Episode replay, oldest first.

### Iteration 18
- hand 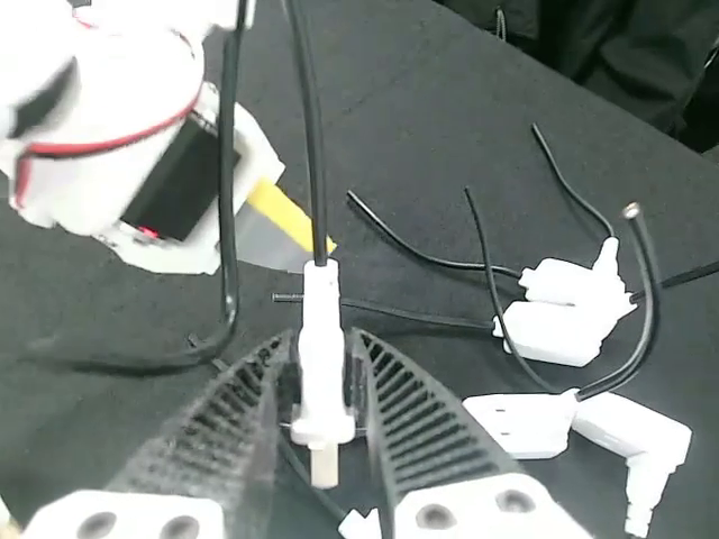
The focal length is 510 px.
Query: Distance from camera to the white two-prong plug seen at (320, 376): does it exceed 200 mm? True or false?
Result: False
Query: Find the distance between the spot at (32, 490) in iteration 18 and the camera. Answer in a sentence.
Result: The camera is separated from the spot at (32, 490) in iteration 18 by 240 mm.
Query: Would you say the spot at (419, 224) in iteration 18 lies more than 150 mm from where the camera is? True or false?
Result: True

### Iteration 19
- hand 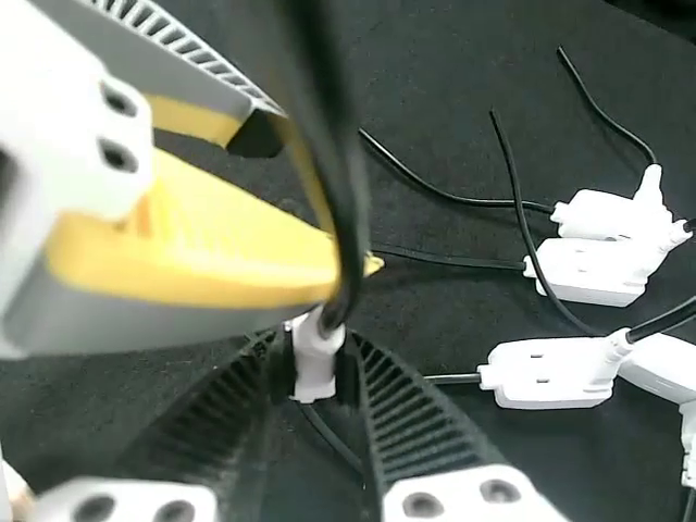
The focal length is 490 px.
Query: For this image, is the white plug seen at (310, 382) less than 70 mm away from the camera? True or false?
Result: False
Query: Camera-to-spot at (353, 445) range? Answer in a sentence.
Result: The depth of the spot at (353, 445) is 228 mm.
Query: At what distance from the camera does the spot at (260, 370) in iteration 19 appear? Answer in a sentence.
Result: The spot at (260, 370) in iteration 19 sits 107 mm from the camera.
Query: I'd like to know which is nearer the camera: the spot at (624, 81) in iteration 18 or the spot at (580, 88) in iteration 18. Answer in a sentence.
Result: Of the spot at (624, 81) in iteration 18 and the spot at (580, 88) in iteration 18, the lower depth value goes to the spot at (580, 88) in iteration 18.
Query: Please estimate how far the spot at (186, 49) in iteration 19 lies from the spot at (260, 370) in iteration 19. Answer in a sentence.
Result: A string stretched from the spot at (186, 49) in iteration 19 to the spot at (260, 370) in iteration 19 would measure 72 mm.
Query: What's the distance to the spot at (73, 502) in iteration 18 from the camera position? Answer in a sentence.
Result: The camera is separated from the spot at (73, 502) in iteration 18 by 73 mm.
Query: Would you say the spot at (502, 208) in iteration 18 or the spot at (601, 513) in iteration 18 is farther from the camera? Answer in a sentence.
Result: Of the spot at (502, 208) in iteration 18 and the spot at (601, 513) in iteration 18, the more distant from the viewpoint is the spot at (502, 208) in iteration 18.
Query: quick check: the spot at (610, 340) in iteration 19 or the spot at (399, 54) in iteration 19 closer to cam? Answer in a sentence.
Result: Of the two, the spot at (610, 340) in iteration 19 and the spot at (399, 54) in iteration 19, the one nearest the camera is the spot at (610, 340) in iteration 19.
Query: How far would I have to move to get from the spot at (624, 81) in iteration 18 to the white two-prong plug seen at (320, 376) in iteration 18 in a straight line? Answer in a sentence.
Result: The white two-prong plug seen at (320, 376) in iteration 18 lies at a distance from the spot at (624, 81) in iteration 18 of about 571 mm.
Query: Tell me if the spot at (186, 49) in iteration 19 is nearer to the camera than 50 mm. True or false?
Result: False
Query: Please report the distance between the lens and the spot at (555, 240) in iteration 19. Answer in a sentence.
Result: The camera's distance to the spot at (555, 240) in iteration 19 comes out to 260 mm.
